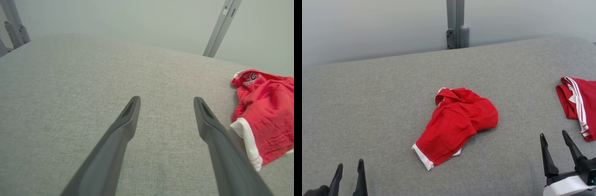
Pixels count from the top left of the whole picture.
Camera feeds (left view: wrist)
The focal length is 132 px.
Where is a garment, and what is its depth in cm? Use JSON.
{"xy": [272, 114], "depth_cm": 17.8}
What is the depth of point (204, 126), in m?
0.080
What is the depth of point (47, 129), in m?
0.162
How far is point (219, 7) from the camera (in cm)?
60.4
